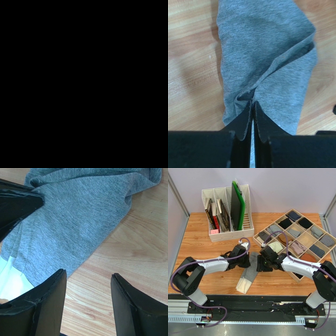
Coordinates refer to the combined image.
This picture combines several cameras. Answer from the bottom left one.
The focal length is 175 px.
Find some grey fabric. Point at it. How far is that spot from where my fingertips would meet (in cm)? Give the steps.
Where the fingertips would meet: at (87, 275), depth ≈ 14.9 cm
Grey fabric: at (72, 219), depth ≈ 16.1 cm
Forward = object depth − fingertip depth = 16.1 − 14.9 = 1.2 cm
Right of the fingertips ≈ -1.4 cm
Down from the fingertips ≈ -5.0 cm
Total distance = √(forward² + right² + down²) = √(1.2² + (-1.4)² + (-5.0)²) = 5.3 cm
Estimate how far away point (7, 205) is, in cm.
12.9
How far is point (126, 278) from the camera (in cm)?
18.4
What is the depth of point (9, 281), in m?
0.24
